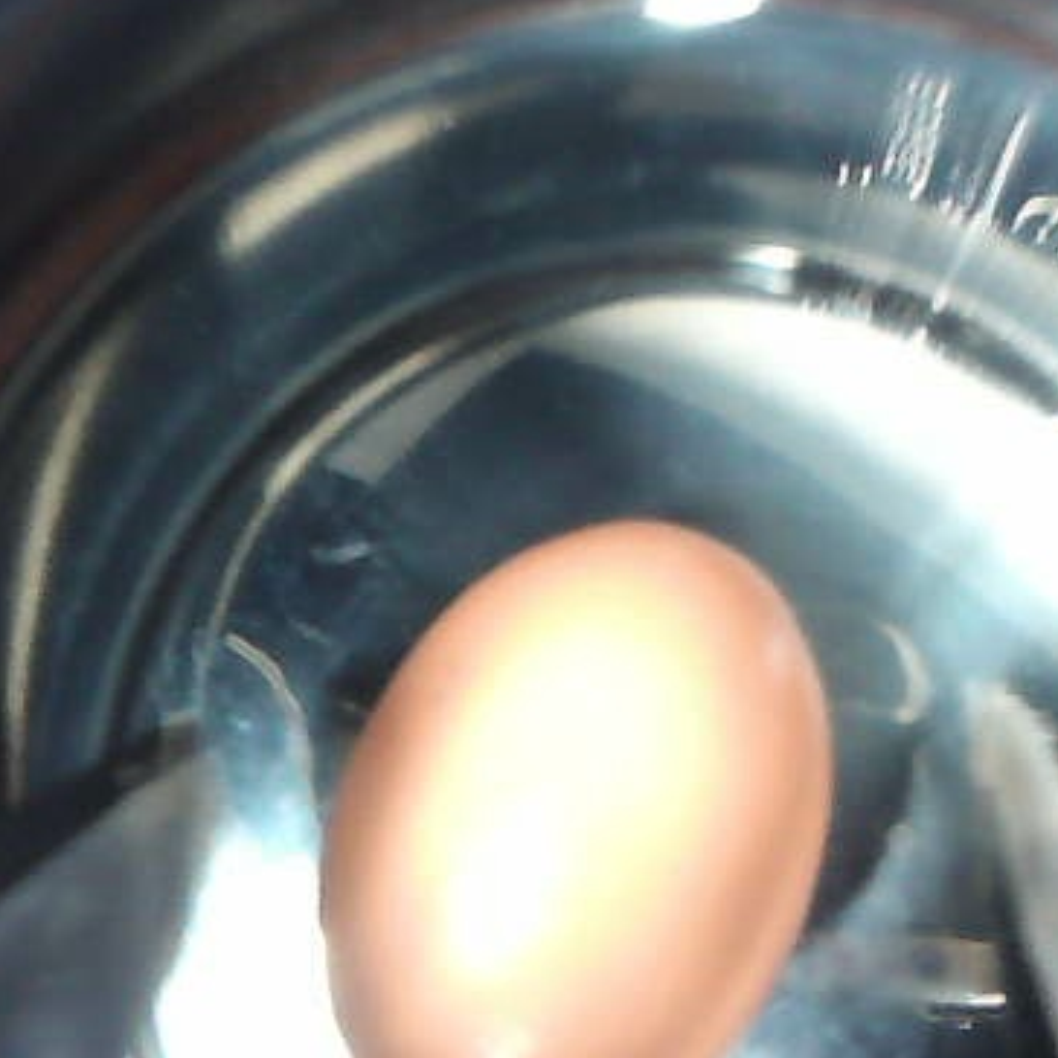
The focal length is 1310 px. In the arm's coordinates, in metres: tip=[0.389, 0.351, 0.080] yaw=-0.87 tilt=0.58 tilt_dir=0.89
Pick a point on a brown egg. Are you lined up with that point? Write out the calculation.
Brown egg: at (574, 855)
Spot straight below the gripper: (609, 752)
Error right in the picture ≈ 0.001 m
Error up in the picture ≈ -0.008 m
Picture right, in the arm's axes = (cos(yaw), sin(yaw)) = (cos(-0.87), sin(-0.87)) = (0.645, -0.764)
Picture up, in the arm's axes = (-sin(yaw), cos(yaw)) = (0.764, 0.645)
Move = error right × picture right + error up × picture up = 0.001 × (0.645, -0.764) + (-0.008) × (0.764, 0.645) = (-0.005, -0.006) m
Target = tip + move = (0.389, 0.351) + (-0.005, -0.006) = (0.384, 0.345) m
Length of the move = √((-0.005)² + (-0.006)²) = 0.008 m
Lined up (within 0.02 m)? 0.008 < 0.02, so yes
